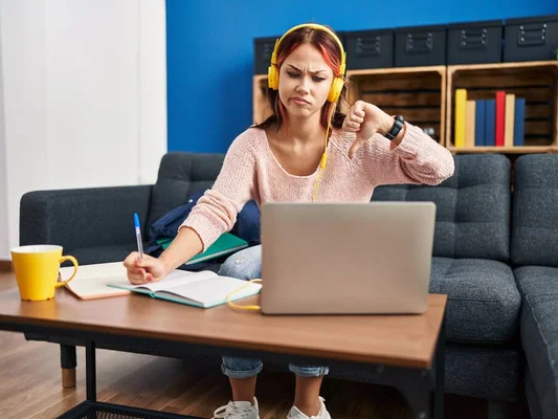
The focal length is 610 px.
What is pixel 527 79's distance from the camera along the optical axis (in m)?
3.35

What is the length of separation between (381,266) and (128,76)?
341 cm

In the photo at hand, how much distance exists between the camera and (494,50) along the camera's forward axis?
3120mm

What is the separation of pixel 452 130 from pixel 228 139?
4.71 ft

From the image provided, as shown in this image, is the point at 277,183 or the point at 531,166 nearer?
the point at 277,183

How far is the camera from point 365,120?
1175 mm

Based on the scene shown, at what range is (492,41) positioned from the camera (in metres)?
3.12

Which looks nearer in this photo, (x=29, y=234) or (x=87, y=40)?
(x=29, y=234)

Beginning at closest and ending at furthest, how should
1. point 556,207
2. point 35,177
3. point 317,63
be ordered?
point 317,63 < point 556,207 < point 35,177

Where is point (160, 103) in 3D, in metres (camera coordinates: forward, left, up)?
(4.07, 0.79, 0.71)

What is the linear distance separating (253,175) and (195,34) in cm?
288

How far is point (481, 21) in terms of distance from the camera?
311 centimetres

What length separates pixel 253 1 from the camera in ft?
12.5

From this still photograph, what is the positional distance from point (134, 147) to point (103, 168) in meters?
0.24

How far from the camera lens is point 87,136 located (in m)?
3.94

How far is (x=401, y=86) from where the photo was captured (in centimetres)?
361

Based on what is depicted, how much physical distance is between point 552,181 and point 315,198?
1052mm

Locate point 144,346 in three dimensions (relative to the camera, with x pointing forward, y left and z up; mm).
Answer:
(821, 180, -183)

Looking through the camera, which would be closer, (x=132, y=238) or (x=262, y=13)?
(x=132, y=238)

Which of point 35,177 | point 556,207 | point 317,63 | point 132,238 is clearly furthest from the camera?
point 35,177

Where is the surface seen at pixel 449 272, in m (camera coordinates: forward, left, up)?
(1.76, -0.49, -0.18)

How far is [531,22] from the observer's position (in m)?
3.05

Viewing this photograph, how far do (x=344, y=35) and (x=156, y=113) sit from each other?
141 cm
